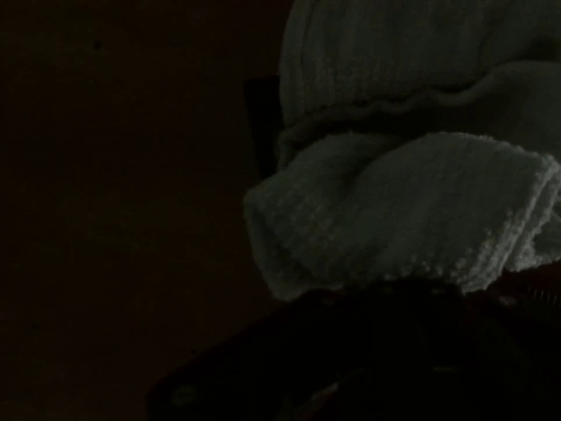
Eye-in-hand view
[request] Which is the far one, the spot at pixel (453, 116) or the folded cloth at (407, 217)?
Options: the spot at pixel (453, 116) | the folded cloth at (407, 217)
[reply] the spot at pixel (453, 116)
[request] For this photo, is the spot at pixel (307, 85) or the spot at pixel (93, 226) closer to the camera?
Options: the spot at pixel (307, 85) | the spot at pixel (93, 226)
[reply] the spot at pixel (307, 85)
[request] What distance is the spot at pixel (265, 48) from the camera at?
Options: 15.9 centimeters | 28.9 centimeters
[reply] 28.9 centimeters
